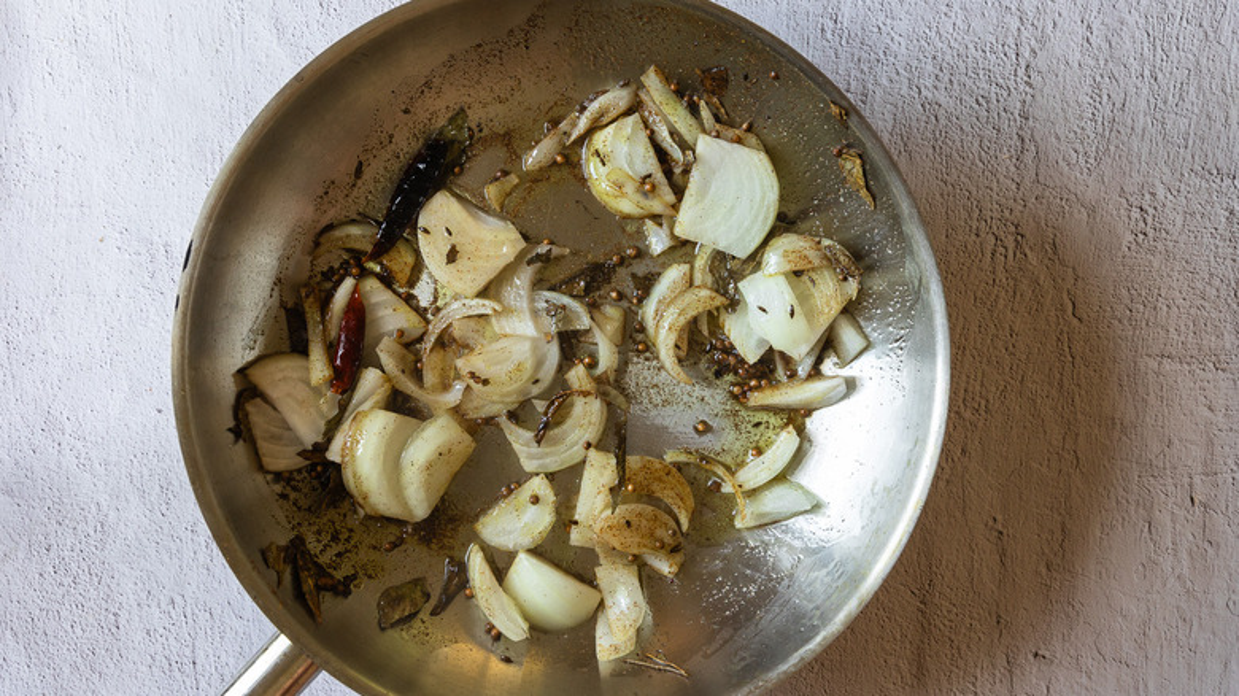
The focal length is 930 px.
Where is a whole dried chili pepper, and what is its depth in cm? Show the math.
Pixel: (423, 180)
Opposite edges: (369, 259), (466, 115)
Size in the image = sqrt((466 - 369)^2 + (259 - 115)^2) = 174 px
Physical size: about 5.9 cm
Distance from the camera = focal length * physical size / size in the image = 930 * 5.9 / 174 = 31.5 cm
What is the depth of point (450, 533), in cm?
32.0
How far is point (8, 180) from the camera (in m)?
0.339
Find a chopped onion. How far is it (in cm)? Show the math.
Pixel: (728, 197)
Opposite edges: (723, 250), (734, 143)
Size in the image = sqrt((734 - 723)^2 + (250 - 143)^2) = 108 px
Physical size: about 3.6 cm
Distance from the camera = focal length * physical size / size in the image = 930 * 3.6 / 108 = 31.0 cm
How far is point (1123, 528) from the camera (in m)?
0.326
